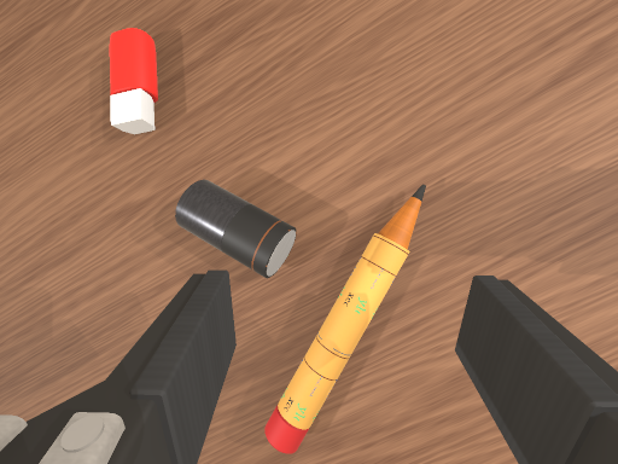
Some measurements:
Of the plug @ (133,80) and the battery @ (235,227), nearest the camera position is the battery.
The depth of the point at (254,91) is 16.2 centimetres.
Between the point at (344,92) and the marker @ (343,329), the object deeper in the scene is the point at (344,92).
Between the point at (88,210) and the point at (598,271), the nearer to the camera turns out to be the point at (598,271).
